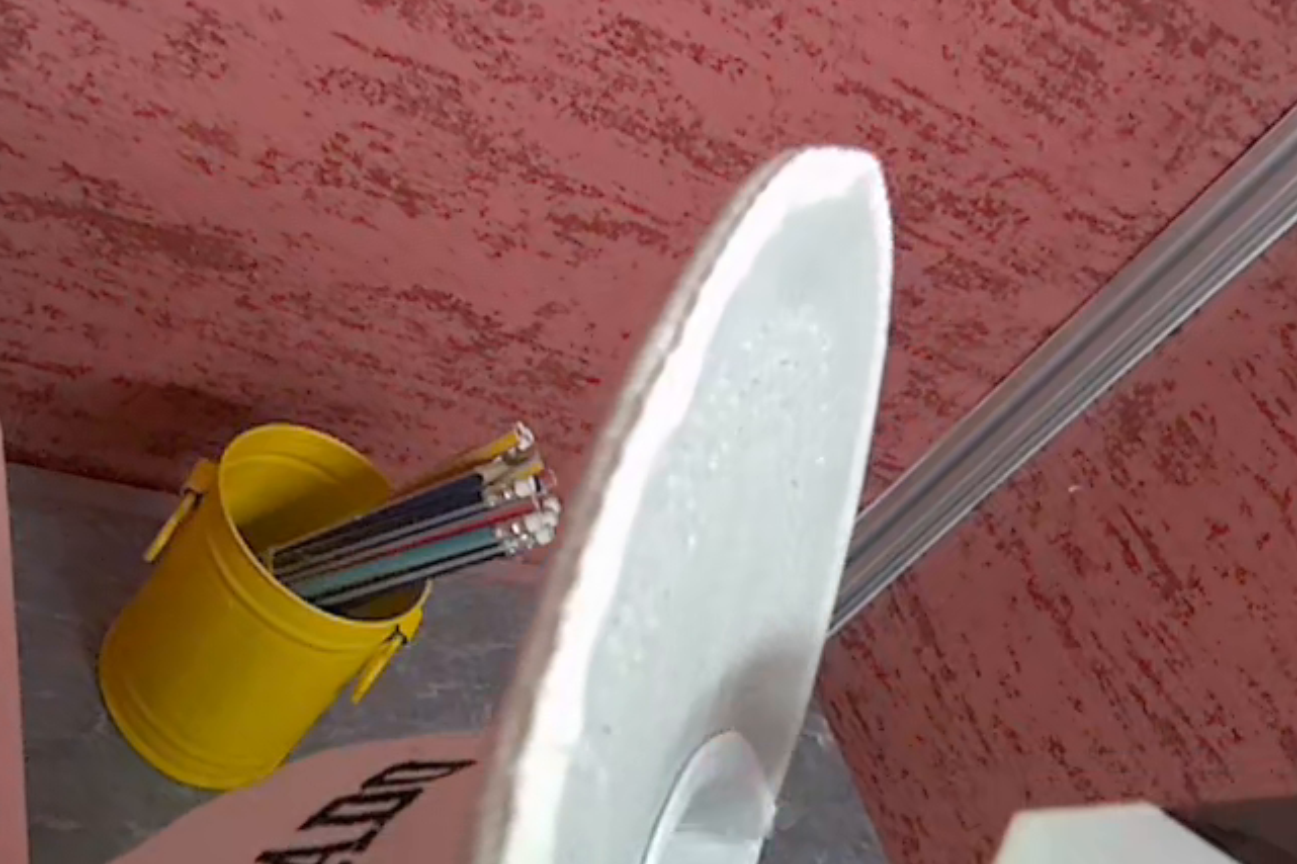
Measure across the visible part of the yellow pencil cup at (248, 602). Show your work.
Actual size ≈ 9.2 cm
Endpoints: (164, 526), (344, 689)
Size in pixels = √((344 - 164)² + (689 - 526)²) = 243 px
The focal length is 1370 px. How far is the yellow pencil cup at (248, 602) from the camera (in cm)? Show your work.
Distance from the camera = focal length · actual size / size in pixels = 1370 · 9.2 / 243 = 51.9 cm
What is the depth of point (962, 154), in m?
0.683
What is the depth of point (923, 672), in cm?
88.7
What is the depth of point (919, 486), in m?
0.885
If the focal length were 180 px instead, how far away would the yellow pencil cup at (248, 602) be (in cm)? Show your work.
Distance from the camera = focal length · actual size / size in pixels = 180 · 9.2 / 243 = 6.8 cm
